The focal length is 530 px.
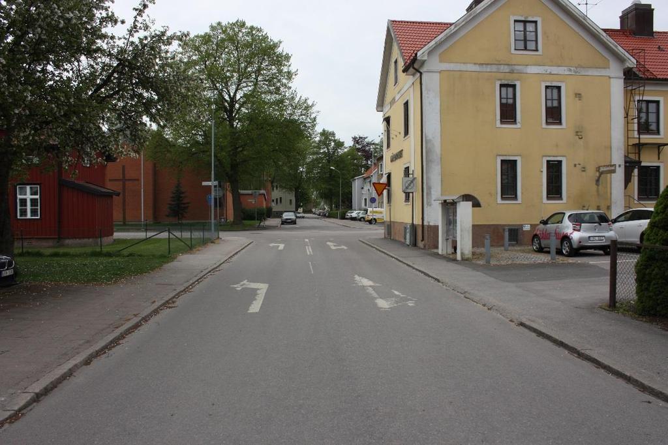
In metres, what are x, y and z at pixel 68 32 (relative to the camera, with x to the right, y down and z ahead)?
(-5.63, -4.02, 11.31)

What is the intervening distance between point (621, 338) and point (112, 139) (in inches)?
469

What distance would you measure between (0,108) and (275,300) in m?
6.56

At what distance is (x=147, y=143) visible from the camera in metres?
15.3

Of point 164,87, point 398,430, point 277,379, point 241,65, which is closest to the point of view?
point 398,430

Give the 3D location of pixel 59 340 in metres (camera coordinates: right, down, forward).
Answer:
(-3.70, 1.58, 7.17)

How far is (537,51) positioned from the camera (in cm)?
2244

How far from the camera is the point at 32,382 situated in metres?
5.34

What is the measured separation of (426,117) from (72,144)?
1362 cm

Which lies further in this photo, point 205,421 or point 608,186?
point 608,186

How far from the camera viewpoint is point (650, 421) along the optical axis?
443cm

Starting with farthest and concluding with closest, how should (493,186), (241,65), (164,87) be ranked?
(241,65) → (493,186) → (164,87)

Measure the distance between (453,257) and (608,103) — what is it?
10.9m

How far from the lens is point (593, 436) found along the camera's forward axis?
13.4 feet

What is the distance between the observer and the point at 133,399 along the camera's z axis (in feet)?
16.3

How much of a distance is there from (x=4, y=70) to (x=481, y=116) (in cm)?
1729

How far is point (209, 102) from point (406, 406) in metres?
36.2

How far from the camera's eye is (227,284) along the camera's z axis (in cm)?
1342

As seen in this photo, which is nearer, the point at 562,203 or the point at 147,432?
the point at 147,432

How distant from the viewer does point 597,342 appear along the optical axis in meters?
6.88

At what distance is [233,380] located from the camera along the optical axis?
5461 mm

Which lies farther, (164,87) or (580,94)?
(580,94)

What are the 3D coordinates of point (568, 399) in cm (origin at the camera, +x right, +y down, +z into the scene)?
(216, 163, 492)
